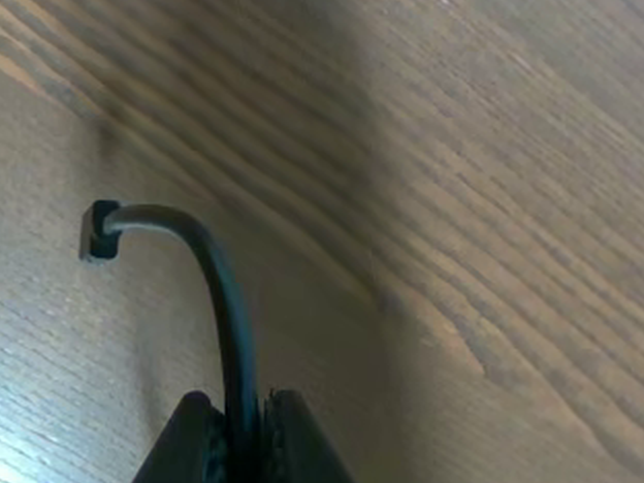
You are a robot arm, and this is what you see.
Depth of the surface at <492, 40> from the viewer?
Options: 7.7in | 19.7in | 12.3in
12.3in
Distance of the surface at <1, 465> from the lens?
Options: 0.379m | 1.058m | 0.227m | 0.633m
0.227m
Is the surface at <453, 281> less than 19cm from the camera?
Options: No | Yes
No
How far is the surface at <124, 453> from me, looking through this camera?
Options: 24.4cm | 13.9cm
24.4cm
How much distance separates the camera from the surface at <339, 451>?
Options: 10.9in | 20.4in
10.9in
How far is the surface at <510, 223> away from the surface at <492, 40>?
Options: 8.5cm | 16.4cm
8.5cm
